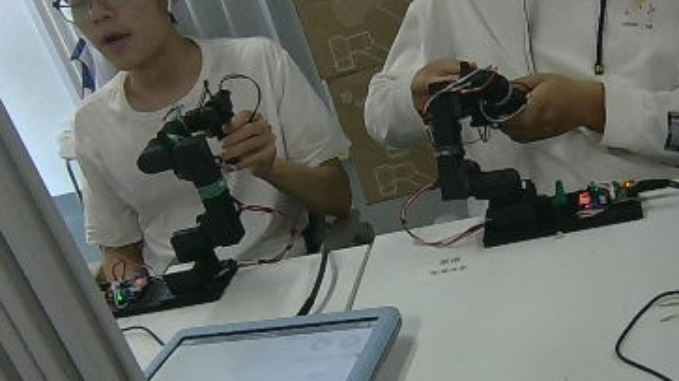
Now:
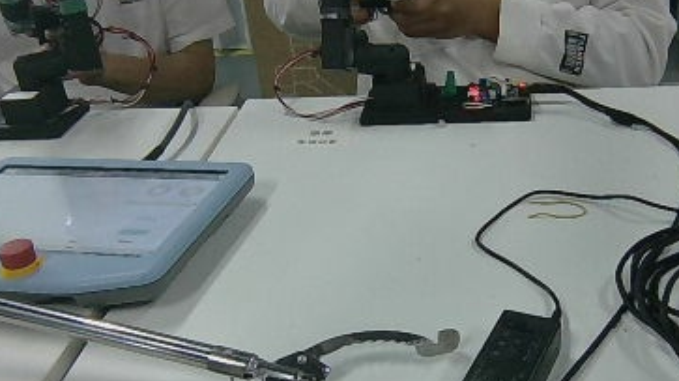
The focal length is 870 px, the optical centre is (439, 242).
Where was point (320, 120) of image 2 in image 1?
[447, 247]
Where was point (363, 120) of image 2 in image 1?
[486, 242]
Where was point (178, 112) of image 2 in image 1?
[319, 260]
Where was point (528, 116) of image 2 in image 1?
[640, 215]
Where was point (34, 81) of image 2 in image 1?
[190, 253]
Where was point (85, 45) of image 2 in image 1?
[229, 220]
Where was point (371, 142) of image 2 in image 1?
[497, 264]
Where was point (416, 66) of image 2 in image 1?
[526, 184]
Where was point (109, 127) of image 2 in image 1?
[261, 284]
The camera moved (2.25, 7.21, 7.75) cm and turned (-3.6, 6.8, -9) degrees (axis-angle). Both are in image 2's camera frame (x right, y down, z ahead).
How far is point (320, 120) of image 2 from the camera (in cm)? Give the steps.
Same point in image 1: (447, 247)
Lens distortion: small
Without the rotation = (447, 247) rotated by (3.6, -6.8, 9) degrees = (347, 185)
Shift in y = 185 - 120 = 65 px
Pixels from centre = 185 - 242 = -57 px
Depth = (focal length × move down - pixels from centre × move ahead) / shift = (870 × 7.21 - (-57) × 7.75) / 65 = (6272.7 - (-441.75)) / 65 = 6714.45 / 65 = 103.3 cm
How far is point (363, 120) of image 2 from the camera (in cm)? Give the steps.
Same point in image 1: (486, 242)
Lens distortion: small
Without the rotation = (486, 242) rotated by (3.6, -6.8, 9) degrees = (387, 187)
Shift in y = 187 - 120 = 67 px
Pixels from centre = 187 - 242 = -55 px
Depth = (focal length × move down - pixels from centre × move ahead) / shift = (870 × 7.21 - (-55) × 7.75) / 67 = (6272.7 - (-426.25)) / 67 = 6698.95 / 67 = 100.0 cm
